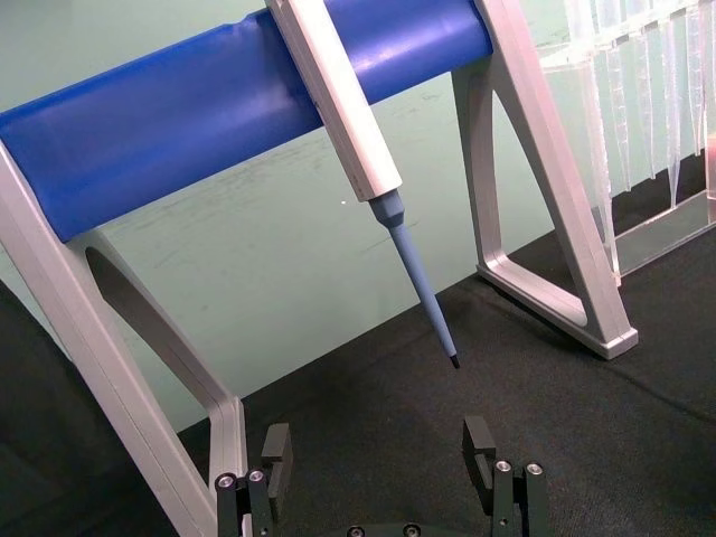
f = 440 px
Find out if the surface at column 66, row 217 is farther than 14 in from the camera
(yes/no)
no
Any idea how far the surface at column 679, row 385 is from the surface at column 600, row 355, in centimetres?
5.0
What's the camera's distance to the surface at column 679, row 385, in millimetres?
267
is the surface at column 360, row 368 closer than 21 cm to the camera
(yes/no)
no
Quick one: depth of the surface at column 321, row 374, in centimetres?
40.8
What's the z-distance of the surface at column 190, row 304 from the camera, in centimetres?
68.3
